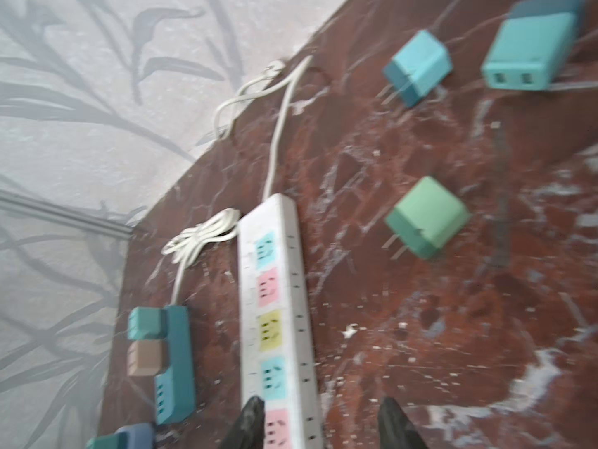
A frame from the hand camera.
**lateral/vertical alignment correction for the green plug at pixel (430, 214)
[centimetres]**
For a straight-on approach to the green plug at pixel (430, 214), shift the end effector 8.5 centimeters right and 1.7 centimeters up.

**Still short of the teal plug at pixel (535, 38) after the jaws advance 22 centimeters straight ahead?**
nope

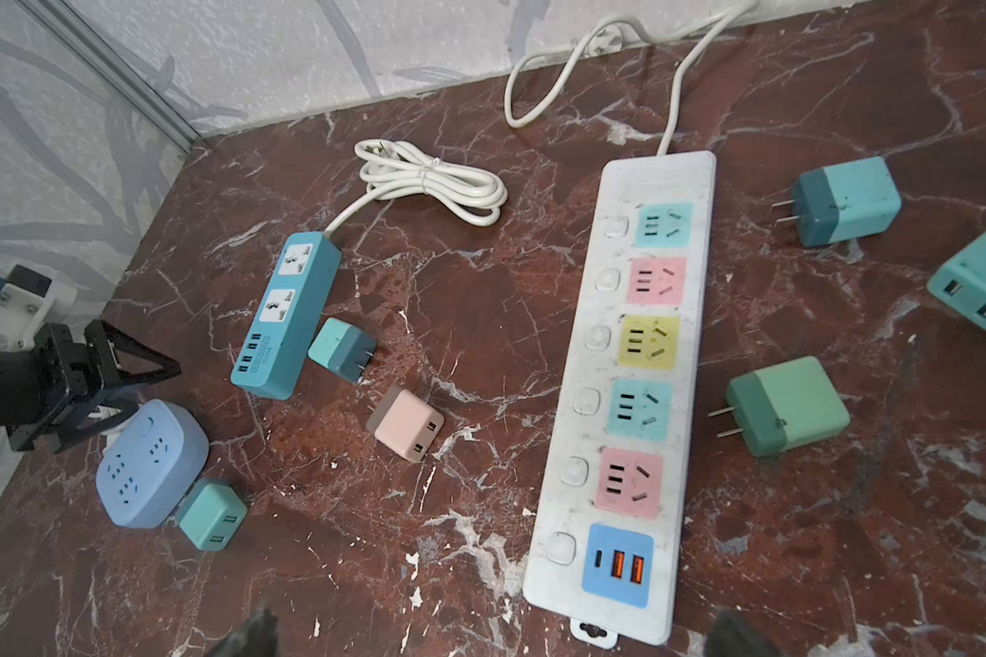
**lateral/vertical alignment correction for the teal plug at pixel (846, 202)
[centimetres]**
For a straight-on approach to the teal plug at pixel (846, 202), shift the end effector 22.1 centimeters right and 6.2 centimeters up.

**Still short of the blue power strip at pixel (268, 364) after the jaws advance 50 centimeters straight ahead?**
nope

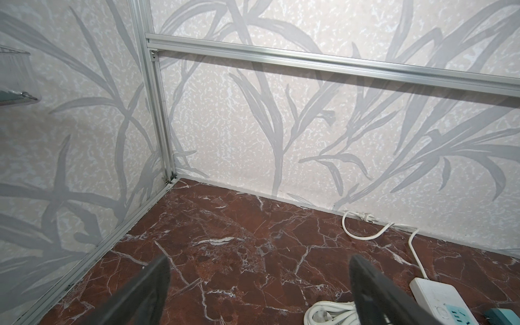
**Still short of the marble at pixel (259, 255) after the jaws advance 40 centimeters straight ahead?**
nope

